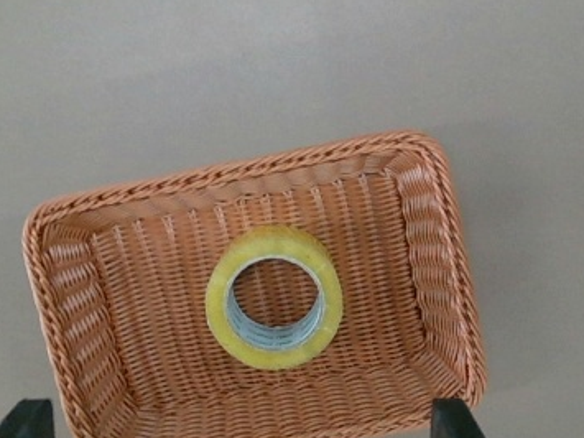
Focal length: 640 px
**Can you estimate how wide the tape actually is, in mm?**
That'd be about 108 mm.

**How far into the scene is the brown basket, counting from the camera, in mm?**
Close to 556 mm.

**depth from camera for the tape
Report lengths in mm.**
Looks like 524 mm.

